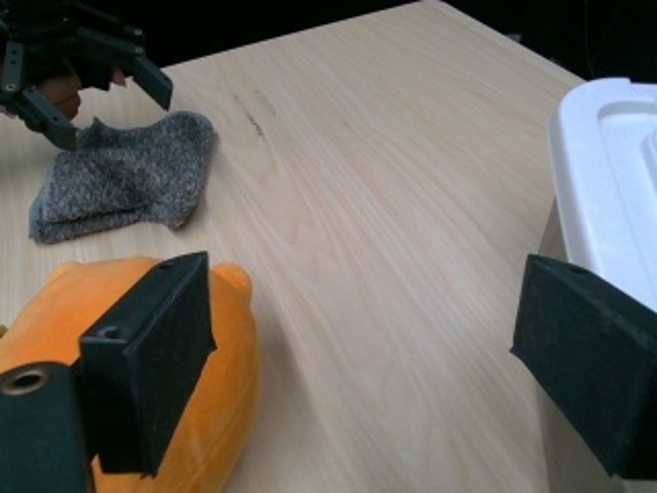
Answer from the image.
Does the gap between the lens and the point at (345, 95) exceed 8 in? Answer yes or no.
Yes
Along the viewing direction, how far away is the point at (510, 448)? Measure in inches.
9.3 in
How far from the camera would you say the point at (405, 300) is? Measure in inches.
11.9 in
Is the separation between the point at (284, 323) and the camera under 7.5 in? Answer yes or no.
No
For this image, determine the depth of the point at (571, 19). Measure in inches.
57.3 in
